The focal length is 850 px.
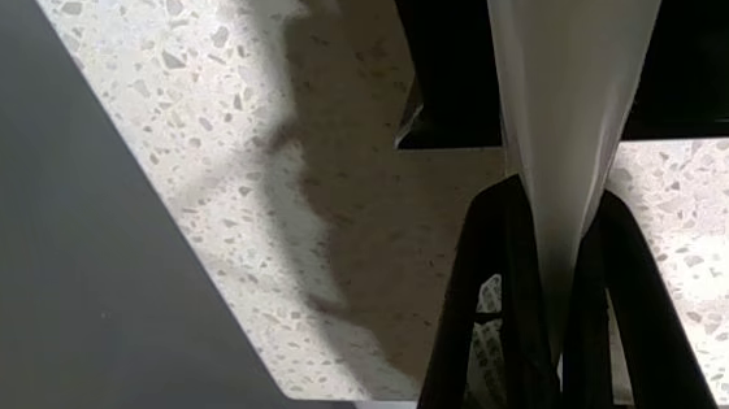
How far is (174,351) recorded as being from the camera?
136.9 cm

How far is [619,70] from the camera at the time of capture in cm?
9.9

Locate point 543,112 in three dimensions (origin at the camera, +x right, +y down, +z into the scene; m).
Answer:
(0.022, -0.011, 0.102)

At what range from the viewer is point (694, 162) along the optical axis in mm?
197

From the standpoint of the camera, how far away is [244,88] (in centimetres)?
21.6

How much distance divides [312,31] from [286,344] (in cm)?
13.1

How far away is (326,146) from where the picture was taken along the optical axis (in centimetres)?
22.3

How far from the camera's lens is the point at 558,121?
0.334ft

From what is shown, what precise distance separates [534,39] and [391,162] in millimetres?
124

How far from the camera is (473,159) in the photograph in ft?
0.701

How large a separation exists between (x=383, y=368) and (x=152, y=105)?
121 millimetres

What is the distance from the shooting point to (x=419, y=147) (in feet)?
0.461

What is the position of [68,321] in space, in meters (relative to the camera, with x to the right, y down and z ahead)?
(-0.383, 0.156, 1.159)

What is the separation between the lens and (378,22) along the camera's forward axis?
192 mm

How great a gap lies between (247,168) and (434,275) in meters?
0.062

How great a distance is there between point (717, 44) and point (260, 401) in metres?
1.455

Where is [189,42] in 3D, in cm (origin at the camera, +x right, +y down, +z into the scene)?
(-4.0, -3.8, 20.9)
